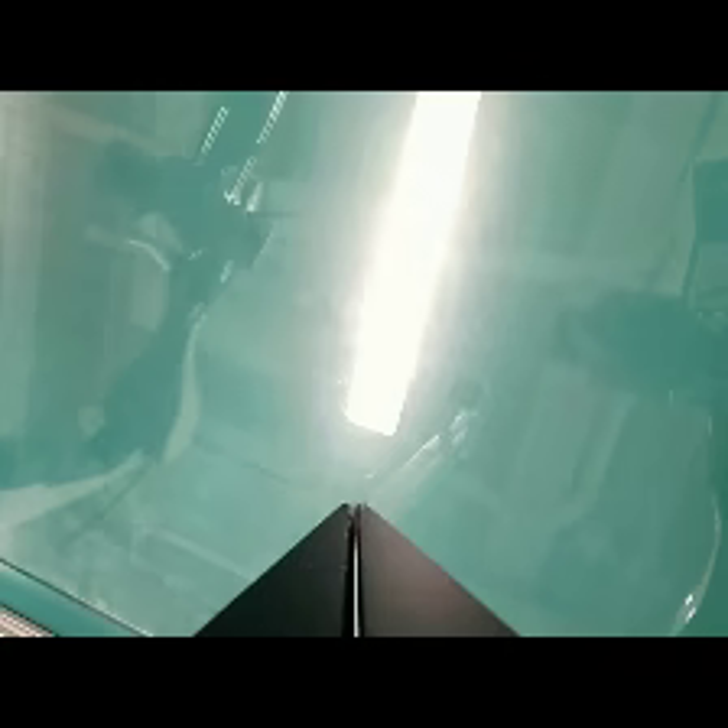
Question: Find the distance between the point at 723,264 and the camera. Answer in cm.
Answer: about 27.1 centimetres

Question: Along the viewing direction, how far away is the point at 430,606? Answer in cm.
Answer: about 13.5 centimetres

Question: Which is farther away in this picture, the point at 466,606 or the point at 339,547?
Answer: the point at 339,547

